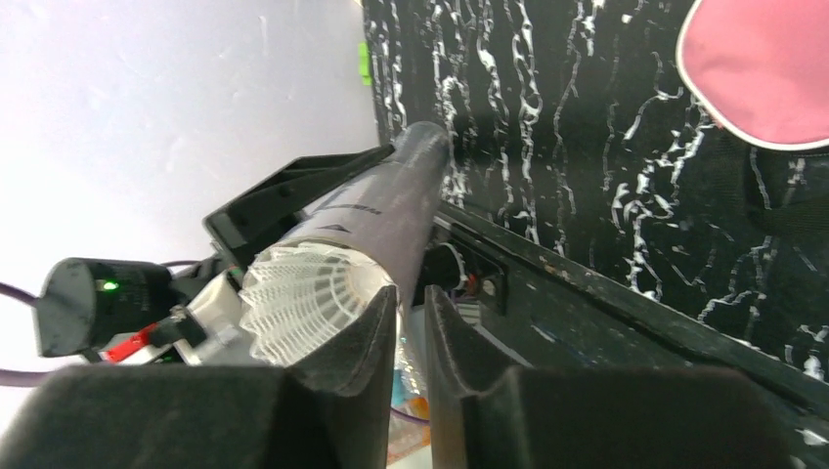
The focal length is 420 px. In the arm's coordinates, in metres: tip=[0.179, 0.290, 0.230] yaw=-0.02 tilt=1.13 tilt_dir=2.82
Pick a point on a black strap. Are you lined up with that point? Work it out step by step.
Black strap: at (796, 220)
Spot straight below the gripper: (766, 178)
Error right in the picture ~ 0.021 m
Error up in the picture ~ -0.016 m
Picture right, in the arm's axes = (cos(yaw), sin(yaw)) = (cos(-0.02), sin(-0.02)) = (1.000, -0.020)
Picture up, in the arm's axes = (-sin(yaw), cos(yaw)) = (0.020, 1.000)
Move = error right * picture right + error up * picture up = 0.021 * (1.000, -0.020) + (-0.016) * (0.020, 1.000) = (0.021, -0.016) m
Target = tip + move = (0.179, 0.290) + (0.021, -0.016) = (0.200, 0.274) m
Length of the move = sqrt(0.021**2 + (-0.016)**2) = 0.026 m
Lined up (within 0.02 m)? 0.026 >= 0.02, so no
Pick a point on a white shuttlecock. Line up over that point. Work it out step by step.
White shuttlecock: at (312, 283)
Spot straight below the gripper: (766, 178)
Error right in the picture ~ -0.042 m
Error up in the picture ~ -0.016 m
Picture right, in the arm's axes = (cos(yaw), sin(yaw)) = (cos(-0.02), sin(-0.02)) = (1.000, -0.020)
Picture up, in the arm's axes = (-sin(yaw), cos(yaw)) = (0.020, 1.000)
Move = error right * picture right + error up * picture up = -0.042 * (1.000, -0.020) + (-0.016) * (0.020, 1.000) = (-0.042, -0.015) m
Target = tip + move = (0.179, 0.290) + (-0.042, -0.015) = (0.137, 0.275) m
Length of the move = sqrt((-0.042)**2 + (-0.015)**2) = 0.045 m
Lined up already (within 0.02 m)? 0.045 >= 0.02, so no
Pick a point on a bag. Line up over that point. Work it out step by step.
Bag: at (752, 58)
Spot straight below the gripper: (766, 178)
Error right in the picture ~ -0.021 m
Error up in the picture ~ 0.060 m
Picture right, in the arm's axes = (cos(yaw), sin(yaw)) = (cos(-0.02), sin(-0.02)) = (1.000, -0.020)
Picture up, in the arm's axes = (-sin(yaw), cos(yaw)) = (0.020, 1.000)
Move = error right * picture right + error up * picture up = -0.021 * (1.000, -0.020) + 0.060 * (0.020, 1.000) = (-0.020, 0.060) m
Target = tip + move = (0.179, 0.290) + (-0.020, 0.060) = (0.159, 0.350) m
Length of the move = sqrt((-0.020)**2 + 0.060**2) = 0.063 m
Lined up already (within 0.02 m)? 0.063 >= 0.02, so no
